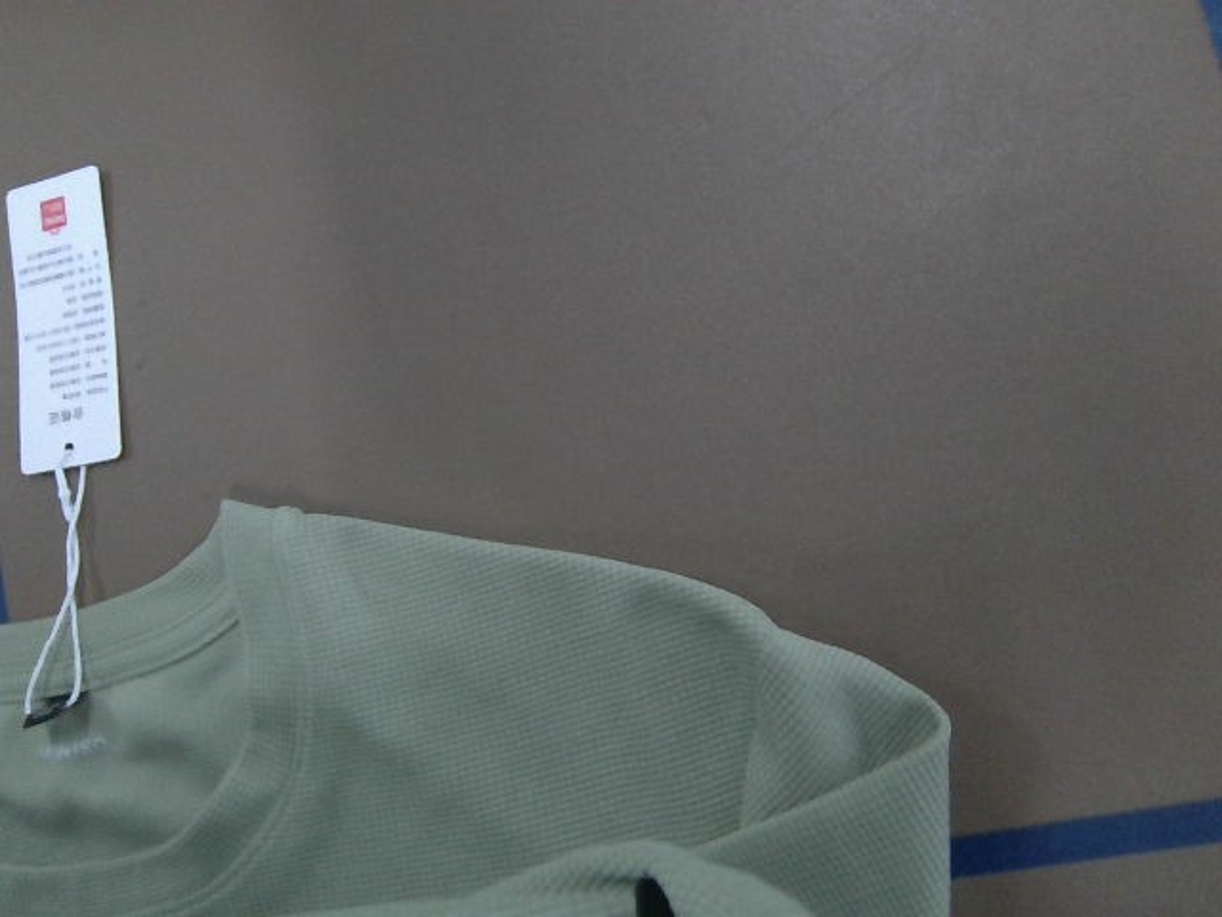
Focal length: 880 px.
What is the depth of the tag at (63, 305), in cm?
30.6
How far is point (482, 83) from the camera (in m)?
0.27
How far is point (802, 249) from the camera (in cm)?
23.9
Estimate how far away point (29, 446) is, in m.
0.30
